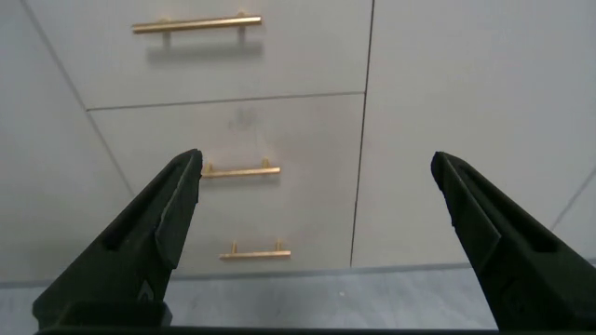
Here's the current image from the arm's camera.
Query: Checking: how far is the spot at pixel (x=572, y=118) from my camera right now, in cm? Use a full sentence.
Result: The distance from the camera to the spot at pixel (x=572, y=118) is 53.9 cm.
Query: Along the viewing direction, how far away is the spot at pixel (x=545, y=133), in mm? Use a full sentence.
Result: The distance from the camera to the spot at pixel (x=545, y=133) is 558 mm.
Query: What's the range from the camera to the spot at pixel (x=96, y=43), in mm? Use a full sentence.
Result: From where the picture was taken, the spot at pixel (x=96, y=43) is about 384 mm away.
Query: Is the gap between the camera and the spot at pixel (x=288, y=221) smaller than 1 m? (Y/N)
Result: Y
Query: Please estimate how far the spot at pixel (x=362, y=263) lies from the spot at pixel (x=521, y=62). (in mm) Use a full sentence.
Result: Measured point to point, the spot at pixel (x=362, y=263) and the spot at pixel (x=521, y=62) are 585 mm apart.
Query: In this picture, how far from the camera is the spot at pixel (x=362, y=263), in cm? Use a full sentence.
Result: From the lens, the spot at pixel (x=362, y=263) is about 82.8 cm away.
